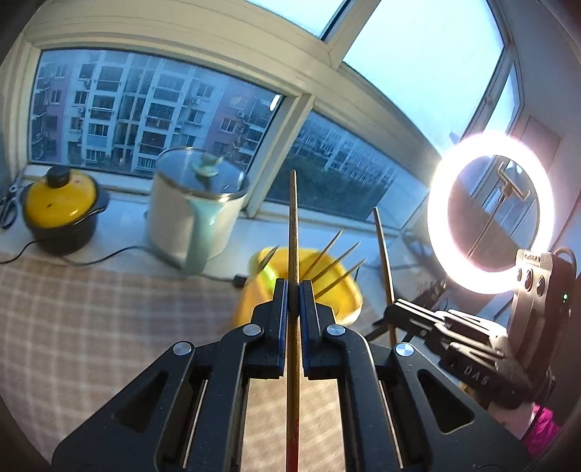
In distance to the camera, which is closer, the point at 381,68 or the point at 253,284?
the point at 253,284

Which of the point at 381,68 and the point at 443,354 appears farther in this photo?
the point at 381,68

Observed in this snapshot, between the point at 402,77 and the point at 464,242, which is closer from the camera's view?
the point at 464,242

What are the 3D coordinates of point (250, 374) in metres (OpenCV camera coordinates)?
(-0.014, 0.051, 0.067)

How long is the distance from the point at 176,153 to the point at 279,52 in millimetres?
265

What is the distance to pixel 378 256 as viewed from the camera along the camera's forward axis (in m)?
0.756

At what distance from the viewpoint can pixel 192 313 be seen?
0.296 meters

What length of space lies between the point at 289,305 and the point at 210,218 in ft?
0.679

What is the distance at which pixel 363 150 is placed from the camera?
64.3 centimetres

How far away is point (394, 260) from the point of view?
0.589 m

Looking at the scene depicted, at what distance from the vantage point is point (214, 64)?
31.8 cm

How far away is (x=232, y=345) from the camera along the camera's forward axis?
0.069 m

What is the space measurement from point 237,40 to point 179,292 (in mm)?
439

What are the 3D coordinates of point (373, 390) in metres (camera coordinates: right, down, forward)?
(0.024, 0.046, 0.049)

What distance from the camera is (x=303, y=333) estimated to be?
8.0 cm

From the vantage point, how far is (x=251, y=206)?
0.570 meters

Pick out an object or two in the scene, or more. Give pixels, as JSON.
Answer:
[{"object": "wooden chopstick", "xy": [293, 225]}, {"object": "yellow lid", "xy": [62, 211]}, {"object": "bright ring light", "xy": [490, 211]}, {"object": "glass lid", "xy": [181, 171]}]

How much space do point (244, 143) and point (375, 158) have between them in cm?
43.7
